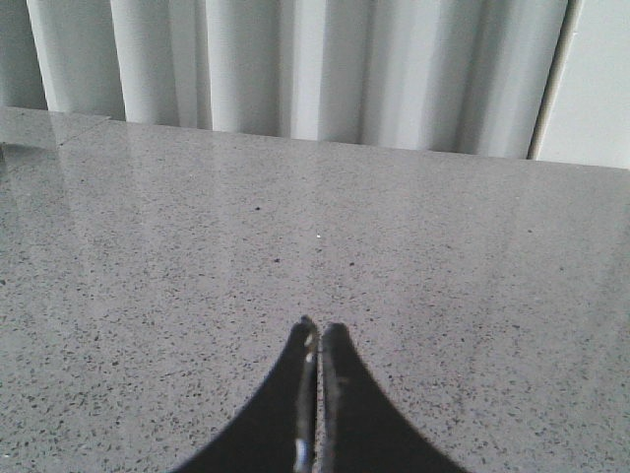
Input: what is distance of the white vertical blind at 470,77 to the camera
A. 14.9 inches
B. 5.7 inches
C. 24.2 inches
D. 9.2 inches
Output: C
